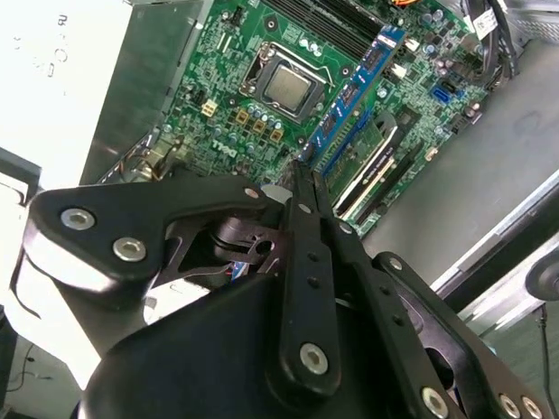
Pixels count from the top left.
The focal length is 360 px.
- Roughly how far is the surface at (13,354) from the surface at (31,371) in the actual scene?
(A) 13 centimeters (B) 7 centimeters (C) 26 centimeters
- A
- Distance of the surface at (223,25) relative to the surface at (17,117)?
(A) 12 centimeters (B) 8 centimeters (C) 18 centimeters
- C
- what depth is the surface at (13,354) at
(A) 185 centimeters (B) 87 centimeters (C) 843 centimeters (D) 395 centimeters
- A
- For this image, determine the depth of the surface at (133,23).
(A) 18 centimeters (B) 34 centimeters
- A
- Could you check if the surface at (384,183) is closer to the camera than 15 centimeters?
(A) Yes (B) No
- B
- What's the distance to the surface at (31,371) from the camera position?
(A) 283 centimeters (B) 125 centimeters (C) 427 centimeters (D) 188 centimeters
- D
